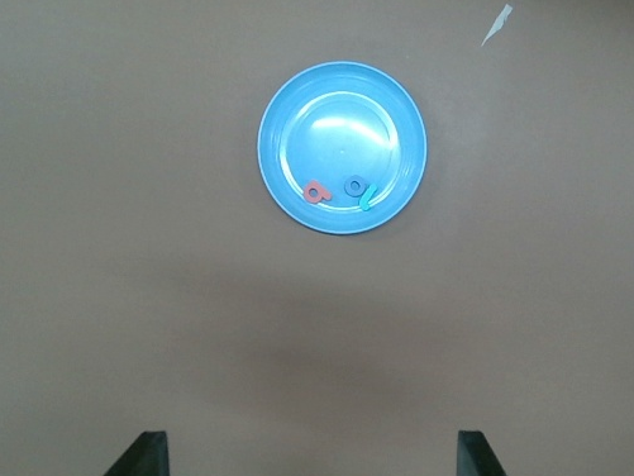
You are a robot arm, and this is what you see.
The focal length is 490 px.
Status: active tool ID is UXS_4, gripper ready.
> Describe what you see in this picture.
A round blue plate holding a few small colourful letter-like pieces sits on a plain brownish surface, with two dark gripper fingers at the bottom edge.
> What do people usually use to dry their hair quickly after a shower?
A hair dryer
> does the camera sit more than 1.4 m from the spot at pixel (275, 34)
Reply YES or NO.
NO
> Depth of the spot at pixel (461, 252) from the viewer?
about 0.598 m
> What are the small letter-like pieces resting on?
A blue plate
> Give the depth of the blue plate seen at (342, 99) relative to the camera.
about 0.585 m
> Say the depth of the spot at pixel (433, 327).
about 0.611 m
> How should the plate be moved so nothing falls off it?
Keep it level and move slowly
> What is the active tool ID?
UXS_4
